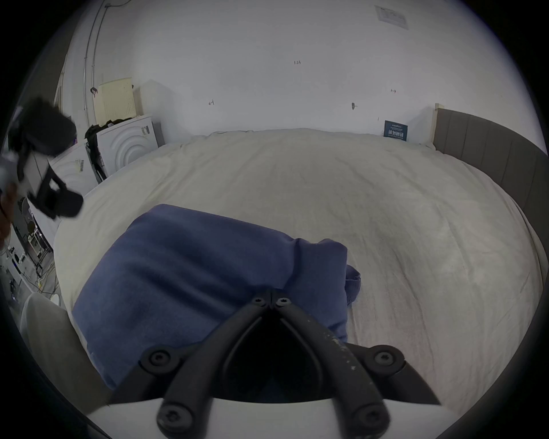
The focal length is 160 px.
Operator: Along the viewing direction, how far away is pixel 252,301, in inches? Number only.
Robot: 3.4
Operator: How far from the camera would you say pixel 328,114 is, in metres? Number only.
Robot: 0.845
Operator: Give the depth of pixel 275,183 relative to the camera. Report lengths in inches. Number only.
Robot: 10.6
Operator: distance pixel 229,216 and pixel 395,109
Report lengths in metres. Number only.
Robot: 1.181
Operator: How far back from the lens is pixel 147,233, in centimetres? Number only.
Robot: 11.6
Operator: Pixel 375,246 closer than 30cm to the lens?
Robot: Yep.
